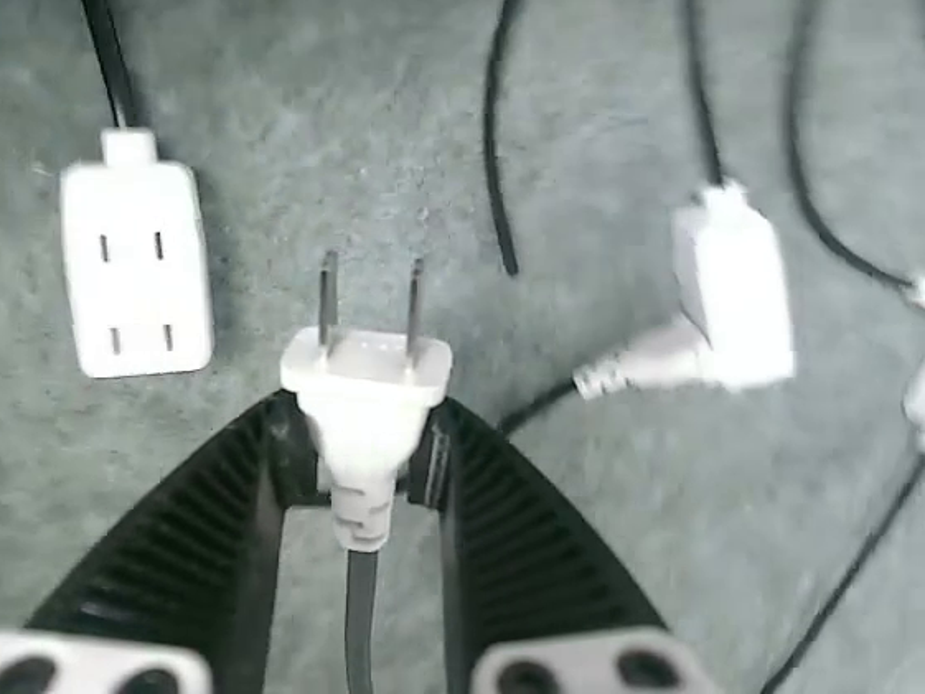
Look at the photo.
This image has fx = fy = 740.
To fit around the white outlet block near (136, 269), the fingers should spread 3 cm.
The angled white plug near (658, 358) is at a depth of 22 cm.
